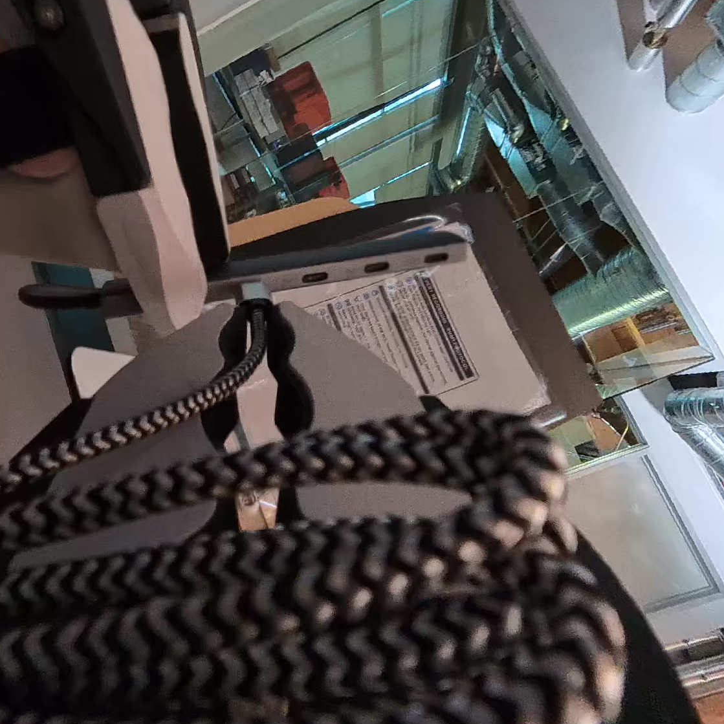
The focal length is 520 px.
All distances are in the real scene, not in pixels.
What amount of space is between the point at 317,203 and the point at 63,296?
0.43 meters

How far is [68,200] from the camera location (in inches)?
4.68

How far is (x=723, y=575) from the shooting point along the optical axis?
153.66 inches

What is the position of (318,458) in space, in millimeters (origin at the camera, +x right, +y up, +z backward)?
(-6, -12, -65)

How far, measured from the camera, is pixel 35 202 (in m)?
0.12

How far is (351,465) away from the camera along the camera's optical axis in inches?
2.54

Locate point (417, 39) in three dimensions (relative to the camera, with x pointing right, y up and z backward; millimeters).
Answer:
(450, 2937, -4781)

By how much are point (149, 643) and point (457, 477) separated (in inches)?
1.39

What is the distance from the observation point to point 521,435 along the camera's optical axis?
0.07 meters

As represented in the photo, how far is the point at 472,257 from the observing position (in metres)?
0.57

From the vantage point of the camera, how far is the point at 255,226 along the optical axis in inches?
20.87

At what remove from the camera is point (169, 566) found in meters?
0.04

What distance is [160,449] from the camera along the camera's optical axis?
80 mm

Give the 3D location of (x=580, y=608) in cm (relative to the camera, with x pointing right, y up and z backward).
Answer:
(1.8, -2.1, -5.1)
